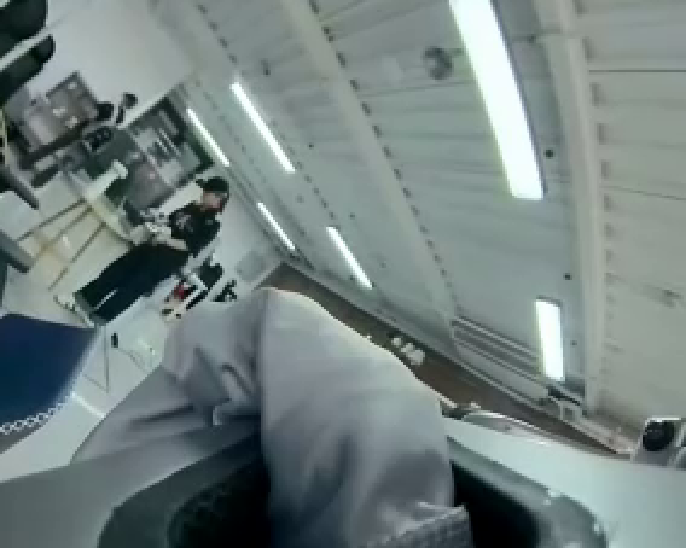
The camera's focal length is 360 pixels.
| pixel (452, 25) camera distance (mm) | 1811 |
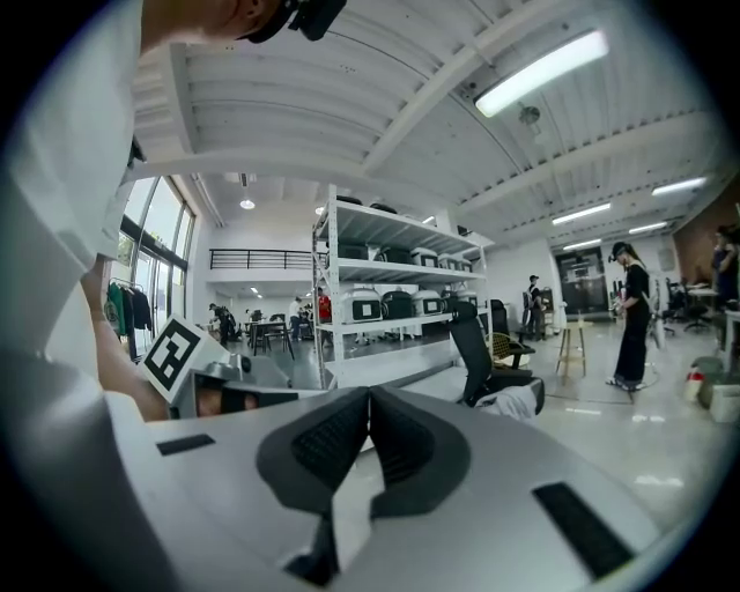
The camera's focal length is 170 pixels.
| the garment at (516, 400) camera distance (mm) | 371 |
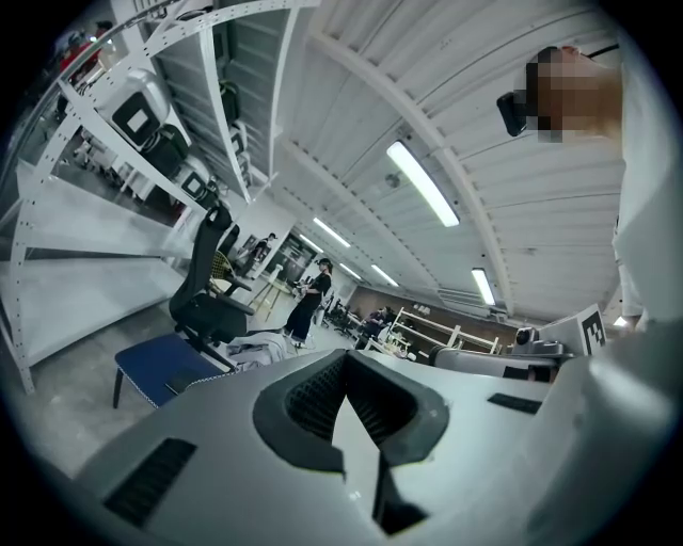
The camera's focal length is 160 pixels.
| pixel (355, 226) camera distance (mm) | 3996 |
